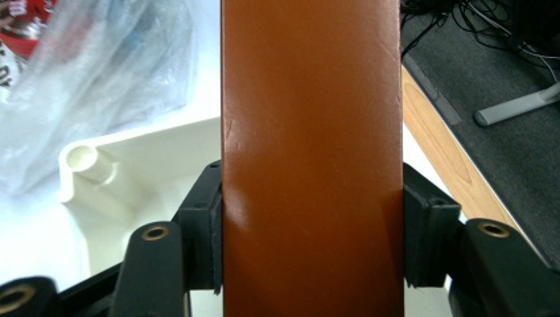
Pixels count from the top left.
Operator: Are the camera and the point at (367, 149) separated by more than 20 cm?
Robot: nope
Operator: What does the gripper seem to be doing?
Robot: It seems to be holding a brown, box-like object above a white bin, either picking it up or placing it.
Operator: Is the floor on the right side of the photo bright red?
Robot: No, the floor there is dark grey.
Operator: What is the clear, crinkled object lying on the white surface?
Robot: It is a transparent plastic bag.
